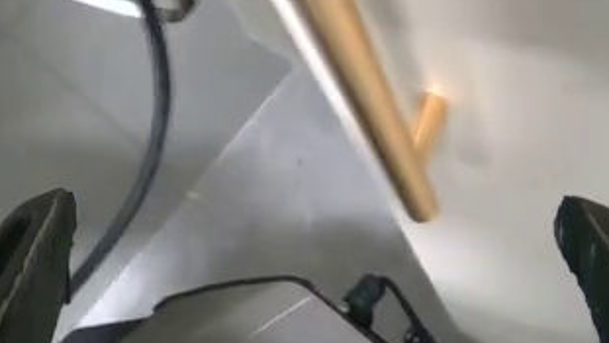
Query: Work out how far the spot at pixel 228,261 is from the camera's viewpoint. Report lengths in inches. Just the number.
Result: 35
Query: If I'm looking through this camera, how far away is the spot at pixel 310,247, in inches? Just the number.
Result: 33
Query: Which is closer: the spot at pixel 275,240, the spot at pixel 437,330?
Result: spot at pixel 437,330
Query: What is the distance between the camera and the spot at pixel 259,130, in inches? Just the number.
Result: 36
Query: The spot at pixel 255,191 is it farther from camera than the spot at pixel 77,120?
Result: yes
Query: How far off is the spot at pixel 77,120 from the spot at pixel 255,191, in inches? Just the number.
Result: 10
